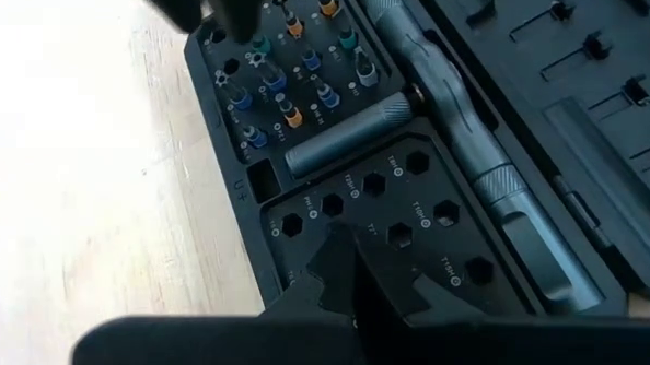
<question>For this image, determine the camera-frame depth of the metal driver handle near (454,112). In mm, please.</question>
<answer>Estimated at 115mm.</answer>
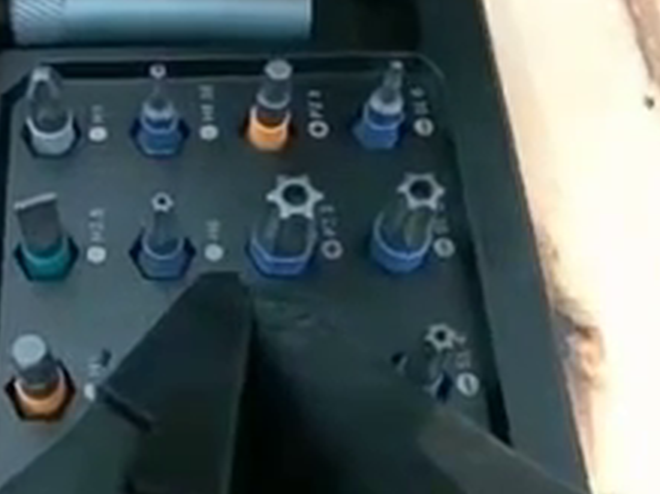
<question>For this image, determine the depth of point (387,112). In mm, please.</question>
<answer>Estimated at 141mm.</answer>
